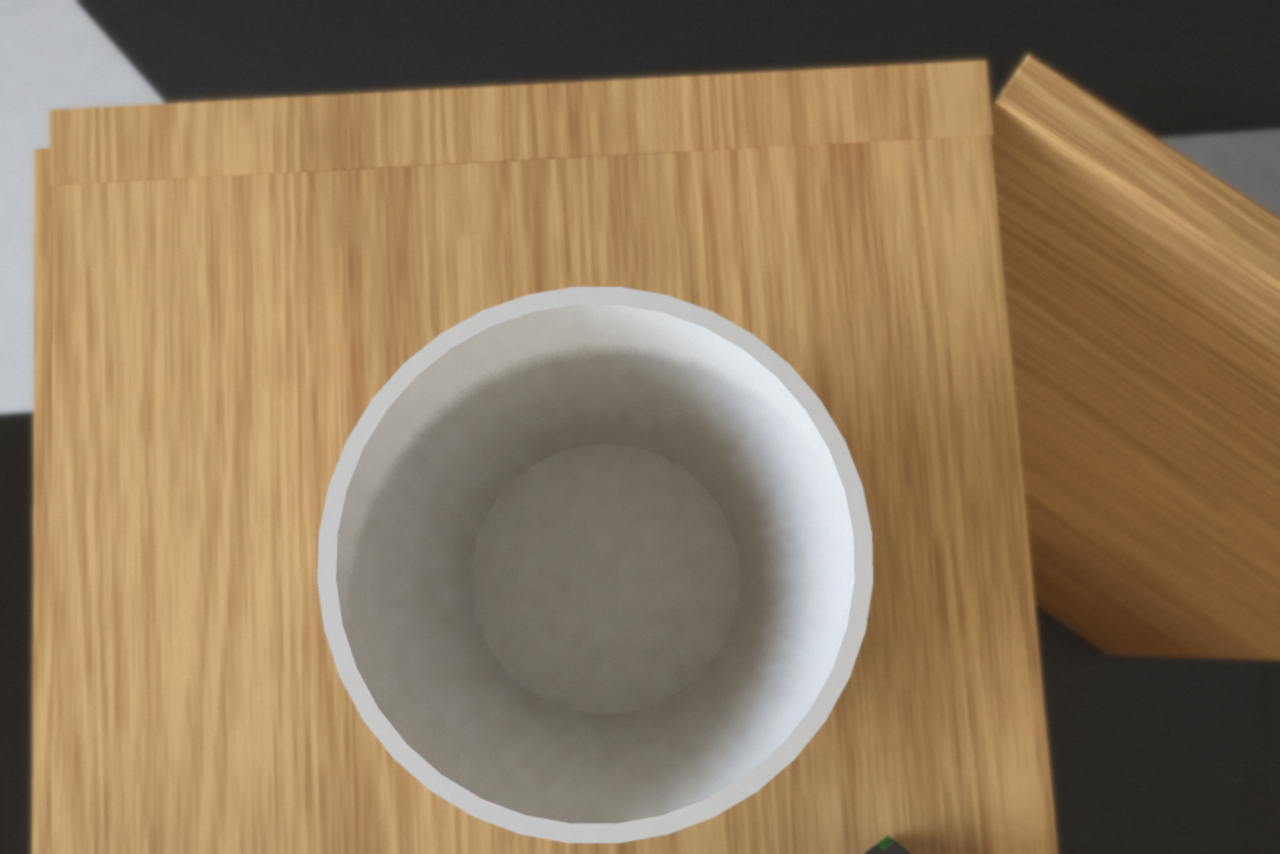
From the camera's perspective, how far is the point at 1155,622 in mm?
675

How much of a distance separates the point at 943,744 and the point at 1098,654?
0.546 m

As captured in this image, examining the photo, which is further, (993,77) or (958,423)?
(993,77)

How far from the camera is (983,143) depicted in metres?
0.327

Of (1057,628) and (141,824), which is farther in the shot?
(1057,628)

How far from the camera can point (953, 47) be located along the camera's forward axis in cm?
126.4

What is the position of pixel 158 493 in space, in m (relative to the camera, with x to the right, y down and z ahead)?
(-0.103, 0.014, 0.315)

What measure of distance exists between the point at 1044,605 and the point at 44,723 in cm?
60.6

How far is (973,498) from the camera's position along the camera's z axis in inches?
12.42

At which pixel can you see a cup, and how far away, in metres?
[595, 565], 0.309 metres

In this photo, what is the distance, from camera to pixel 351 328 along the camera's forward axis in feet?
1.052

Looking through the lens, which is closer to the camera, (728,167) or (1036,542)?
(728,167)

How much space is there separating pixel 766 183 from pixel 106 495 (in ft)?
0.521

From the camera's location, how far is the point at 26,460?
32.72 inches

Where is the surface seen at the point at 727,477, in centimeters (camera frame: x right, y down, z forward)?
(1.8, 1.0, 29.4)

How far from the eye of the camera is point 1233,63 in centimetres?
135.5

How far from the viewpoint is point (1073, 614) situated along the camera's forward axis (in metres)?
0.776

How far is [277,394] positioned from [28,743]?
1.912 ft
